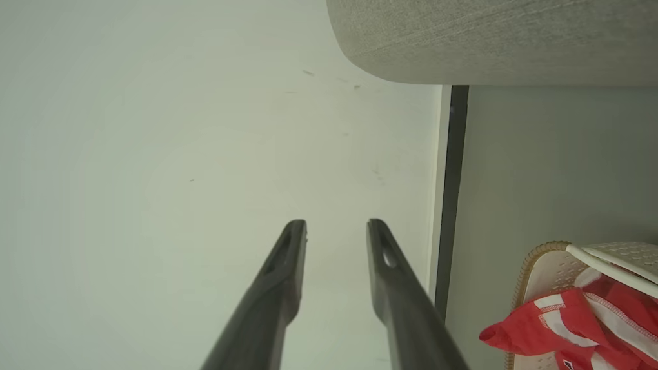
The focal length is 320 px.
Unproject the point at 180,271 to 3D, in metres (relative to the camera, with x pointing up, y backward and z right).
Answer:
(-0.193, -0.694, -0.333)

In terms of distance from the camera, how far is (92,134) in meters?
0.584

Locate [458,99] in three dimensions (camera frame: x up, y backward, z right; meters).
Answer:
(0.185, -0.677, 0.282)

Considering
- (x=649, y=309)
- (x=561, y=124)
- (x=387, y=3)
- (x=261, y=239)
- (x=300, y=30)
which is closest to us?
(x=387, y=3)

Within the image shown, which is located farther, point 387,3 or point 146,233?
point 146,233

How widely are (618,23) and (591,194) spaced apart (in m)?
0.408

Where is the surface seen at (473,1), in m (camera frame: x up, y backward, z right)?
(0.102, -0.177, 0.081)

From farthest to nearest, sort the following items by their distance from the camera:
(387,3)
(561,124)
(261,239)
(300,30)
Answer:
1. (261,239)
2. (300,30)
3. (561,124)
4. (387,3)

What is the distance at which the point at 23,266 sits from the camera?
618 mm

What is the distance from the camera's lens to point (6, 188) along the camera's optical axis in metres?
0.573

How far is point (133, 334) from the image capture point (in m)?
0.717

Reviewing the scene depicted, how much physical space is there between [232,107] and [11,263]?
0.545 metres

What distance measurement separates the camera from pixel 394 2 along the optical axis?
0.251 m

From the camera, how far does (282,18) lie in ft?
1.918

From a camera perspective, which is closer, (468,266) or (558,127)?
(558,127)

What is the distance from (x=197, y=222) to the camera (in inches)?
26.36

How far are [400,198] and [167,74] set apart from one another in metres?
0.530

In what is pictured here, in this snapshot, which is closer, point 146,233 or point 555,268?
point 555,268

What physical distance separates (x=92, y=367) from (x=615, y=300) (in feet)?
3.435

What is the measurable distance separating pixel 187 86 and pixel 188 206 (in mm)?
234

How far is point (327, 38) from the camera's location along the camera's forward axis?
607 mm

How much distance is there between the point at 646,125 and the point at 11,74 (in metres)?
0.931

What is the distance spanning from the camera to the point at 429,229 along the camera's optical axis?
0.775 metres
